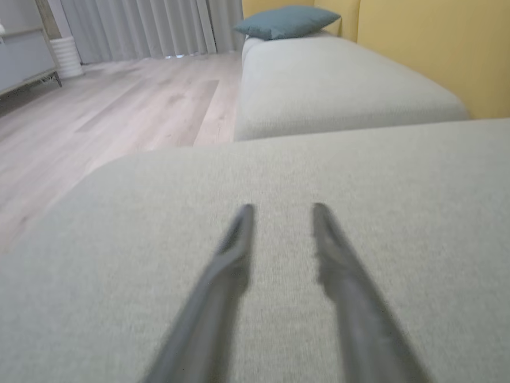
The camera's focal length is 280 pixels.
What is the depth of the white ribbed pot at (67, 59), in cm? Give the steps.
Physical size ≈ 35.2 cm
Edges: (62, 38), (71, 76)
Size in pixels = √((71 - 62)² + (76 - 38)²) = 39 px
Distance = focal length · physical size / size in pixels = 280 · 35.2 / 39 = 252.7 cm
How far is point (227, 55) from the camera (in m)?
3.22
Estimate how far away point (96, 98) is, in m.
2.10
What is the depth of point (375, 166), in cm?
34.9
